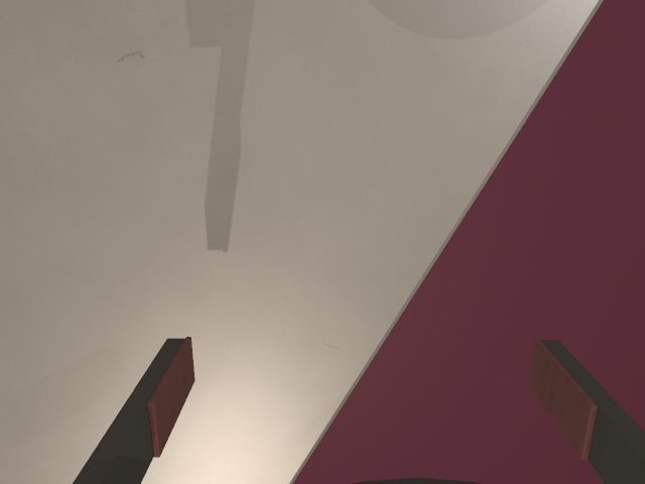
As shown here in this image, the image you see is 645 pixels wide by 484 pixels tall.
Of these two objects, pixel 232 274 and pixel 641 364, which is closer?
pixel 232 274

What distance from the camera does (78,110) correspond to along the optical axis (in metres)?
0.14

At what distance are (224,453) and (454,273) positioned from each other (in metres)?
0.92

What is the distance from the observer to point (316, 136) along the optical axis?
0.15 metres

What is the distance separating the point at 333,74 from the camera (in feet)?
0.47

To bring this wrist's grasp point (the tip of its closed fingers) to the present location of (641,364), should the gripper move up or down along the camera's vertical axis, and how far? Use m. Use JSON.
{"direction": "down", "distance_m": 0.246}

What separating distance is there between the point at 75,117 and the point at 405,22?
0.328ft

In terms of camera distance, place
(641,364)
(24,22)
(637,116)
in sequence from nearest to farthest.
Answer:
(24,22) < (637,116) < (641,364)

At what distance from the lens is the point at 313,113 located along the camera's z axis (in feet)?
0.48

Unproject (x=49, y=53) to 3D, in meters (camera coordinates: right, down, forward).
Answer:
(-0.077, -0.053, 0.140)

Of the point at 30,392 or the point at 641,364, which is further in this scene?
the point at 641,364

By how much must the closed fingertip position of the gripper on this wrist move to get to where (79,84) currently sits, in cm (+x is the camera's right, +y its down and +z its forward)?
(-8.1, -7.8, 0.5)

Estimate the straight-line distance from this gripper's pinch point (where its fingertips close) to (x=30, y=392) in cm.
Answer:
11.9

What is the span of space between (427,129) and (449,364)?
104.2cm

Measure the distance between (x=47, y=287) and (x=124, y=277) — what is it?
25mm

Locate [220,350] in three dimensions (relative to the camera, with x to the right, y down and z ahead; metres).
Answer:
(-0.035, 0.037, 0.169)

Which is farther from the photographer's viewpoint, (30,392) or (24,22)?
(30,392)

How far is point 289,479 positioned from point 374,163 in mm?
122

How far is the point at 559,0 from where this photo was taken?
139 mm

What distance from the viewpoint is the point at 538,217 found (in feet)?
3.33

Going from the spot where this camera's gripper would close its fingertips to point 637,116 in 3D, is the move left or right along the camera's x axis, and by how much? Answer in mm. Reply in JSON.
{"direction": "right", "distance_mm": 601}

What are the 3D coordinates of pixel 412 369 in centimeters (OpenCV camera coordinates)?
(20.3, 28.7, 111.1)

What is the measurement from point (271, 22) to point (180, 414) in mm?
134

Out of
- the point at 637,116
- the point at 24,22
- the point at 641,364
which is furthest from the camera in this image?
the point at 641,364

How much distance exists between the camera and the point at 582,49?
920mm

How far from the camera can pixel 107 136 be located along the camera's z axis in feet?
0.48

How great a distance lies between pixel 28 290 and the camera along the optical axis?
0.527 feet
